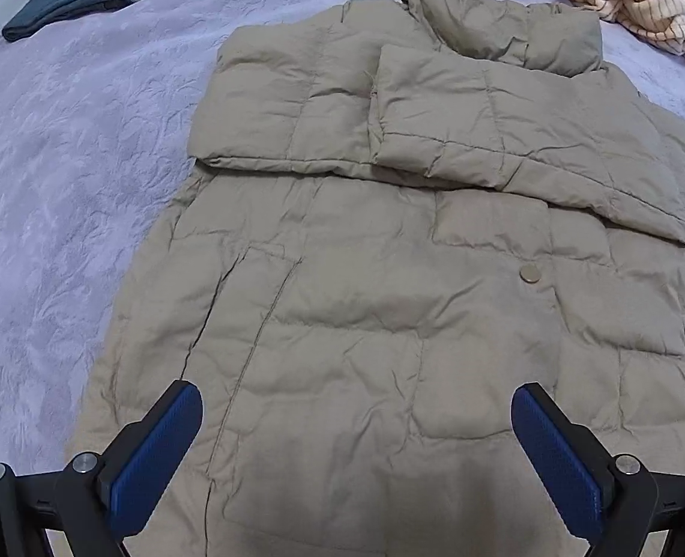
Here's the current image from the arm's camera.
What depth does the camera see the point at (270, 324) at? (in inches) No need to be exact. Format: JSON
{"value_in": 9}

What depth does the camera see the jacket seen at (412, 300) at? (in inches) No need to be exact. Format: JSON
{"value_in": 8}

What depth does the camera see the point at (389, 308) at? (in inches) No need to be exact. Format: JSON
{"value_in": 8}

What depth does the camera see the point at (255, 469) at? (in inches) No need to be exact. Format: JSON
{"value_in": 7}

What depth does the camera see the point at (654, 259) at? (in inches) No need to be exact. Format: JSON
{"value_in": 9}

